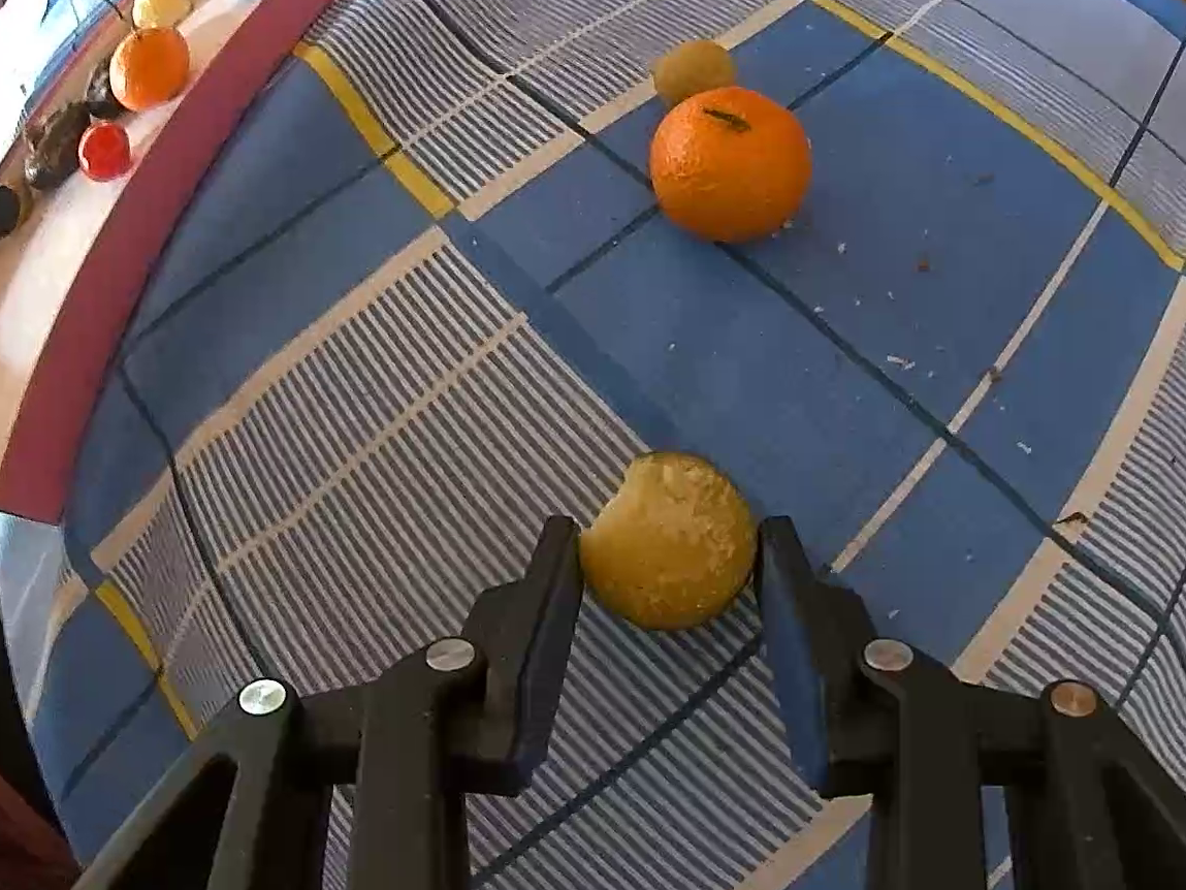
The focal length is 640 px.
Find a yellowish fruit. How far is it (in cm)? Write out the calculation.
Location: (669, 540)
Opposite edges: (623, 618), (723, 474)
Apparent size = √((723 − 623)² + (618 − 474)²) = 175 px
True size ≈ 3.3 cm
Distance = focal length × true size / apparent size = 640 × 3.3 / 175 = 12.1 cm
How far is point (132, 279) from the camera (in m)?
0.16
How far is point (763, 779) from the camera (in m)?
0.11
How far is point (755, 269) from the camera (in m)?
0.16
